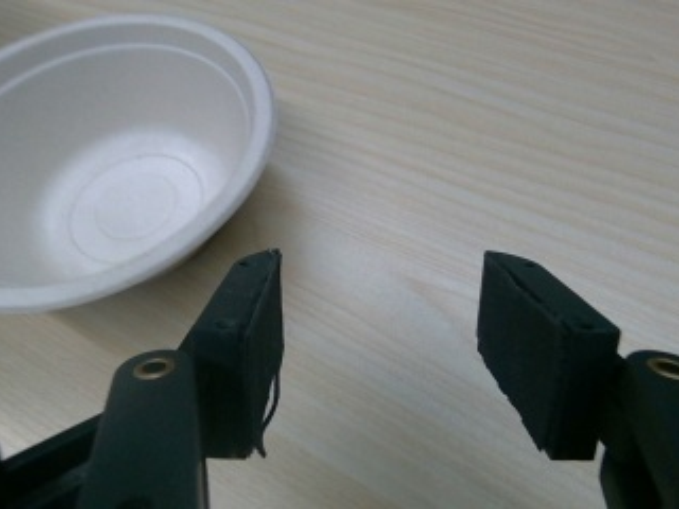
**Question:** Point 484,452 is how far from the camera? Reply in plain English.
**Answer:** 14.2 cm, roughly.

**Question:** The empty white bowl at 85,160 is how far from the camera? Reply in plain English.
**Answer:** 20.9 cm, roughly.

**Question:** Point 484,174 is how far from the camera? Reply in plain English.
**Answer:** 19.4 cm, roughly.

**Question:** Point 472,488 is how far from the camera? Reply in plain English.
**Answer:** 13.7 cm, roughly.

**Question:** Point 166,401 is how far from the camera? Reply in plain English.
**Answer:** 6.0 cm, roughly.

